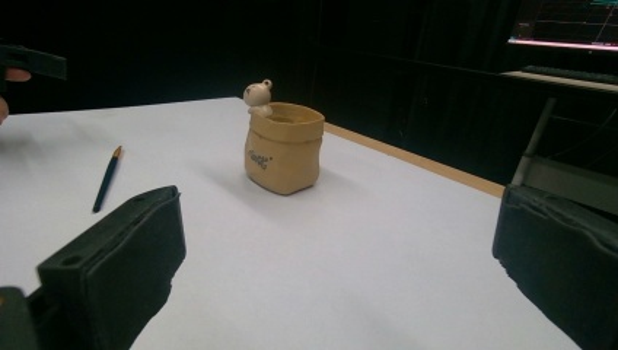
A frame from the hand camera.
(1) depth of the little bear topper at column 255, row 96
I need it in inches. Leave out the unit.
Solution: 12.3
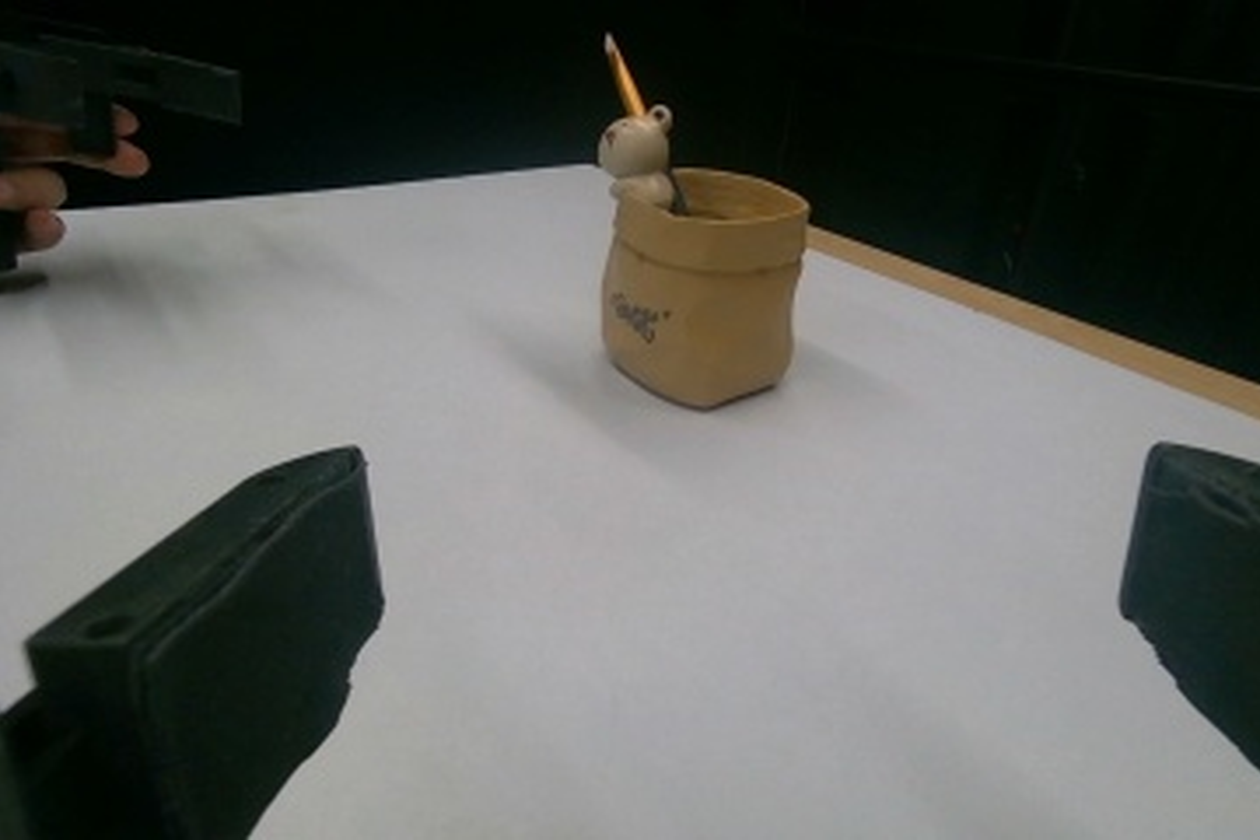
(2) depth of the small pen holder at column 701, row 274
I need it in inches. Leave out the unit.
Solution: 10.9
